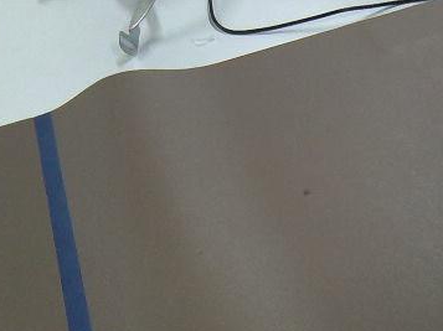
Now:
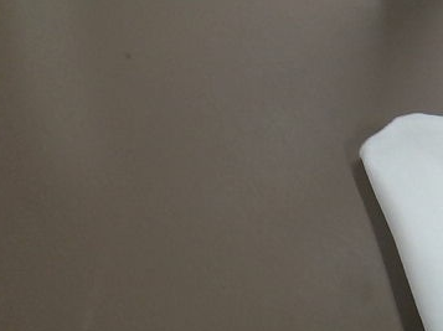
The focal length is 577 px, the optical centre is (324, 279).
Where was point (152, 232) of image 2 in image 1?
out of view
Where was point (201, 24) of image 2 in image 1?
[381, 124]
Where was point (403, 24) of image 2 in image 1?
out of view
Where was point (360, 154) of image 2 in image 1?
out of view
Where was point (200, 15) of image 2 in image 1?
[375, 113]
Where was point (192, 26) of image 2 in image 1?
[371, 131]
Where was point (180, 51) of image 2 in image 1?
[366, 170]
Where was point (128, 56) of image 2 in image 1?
[305, 196]
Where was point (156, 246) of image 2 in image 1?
out of view
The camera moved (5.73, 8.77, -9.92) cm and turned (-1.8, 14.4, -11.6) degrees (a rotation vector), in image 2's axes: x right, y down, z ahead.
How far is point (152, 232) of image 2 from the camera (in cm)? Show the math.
Same point in image 1: out of view, so can't triangulate
Depth by eye ~ 32.2 cm
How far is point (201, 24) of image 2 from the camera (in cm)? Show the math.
Same point in image 1: (381, 124)
Lens distortion: small
Corrected for the turn = (381, 124) rotated by (1.8, -14.4, 11.6) degrees = (268, 104)
Shift in y = 104 - 24 = 80 px
Pixels from centre = 104 - 279 = -175 px
Depth = (focal length * move down - pixels from centre * move ahead) / shift = (577 * 8.77 - (-175) * (-9.92)) / 80 = (5060.29 - 1736) / 80 = 3324.29 / 80 = 41.6 cm
